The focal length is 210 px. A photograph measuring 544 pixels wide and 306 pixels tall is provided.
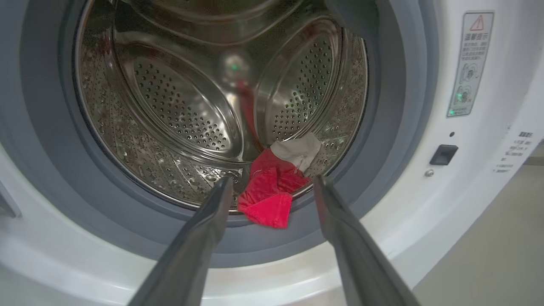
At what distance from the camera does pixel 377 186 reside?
8.34 inches

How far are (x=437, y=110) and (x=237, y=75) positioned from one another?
1.340 ft

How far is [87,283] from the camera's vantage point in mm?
223

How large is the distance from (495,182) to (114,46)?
654 mm

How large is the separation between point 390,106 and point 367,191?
0.087m

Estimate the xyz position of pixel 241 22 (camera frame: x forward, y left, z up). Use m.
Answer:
(0.408, 0.061, 0.285)

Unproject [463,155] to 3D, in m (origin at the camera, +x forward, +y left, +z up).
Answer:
(0.204, -0.196, 0.009)

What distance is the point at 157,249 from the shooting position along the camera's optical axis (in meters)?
0.223

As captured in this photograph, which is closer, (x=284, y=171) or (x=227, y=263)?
(x=227, y=263)

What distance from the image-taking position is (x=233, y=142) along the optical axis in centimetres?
56.1

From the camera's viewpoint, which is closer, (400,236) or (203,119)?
(400,236)

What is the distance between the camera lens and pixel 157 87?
18.84 inches

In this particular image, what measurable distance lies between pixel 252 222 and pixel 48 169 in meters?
0.213

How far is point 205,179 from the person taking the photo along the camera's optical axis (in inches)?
20.45

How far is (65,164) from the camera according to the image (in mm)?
167

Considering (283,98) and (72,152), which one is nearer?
(72,152)

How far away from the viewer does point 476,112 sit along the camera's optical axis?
181mm
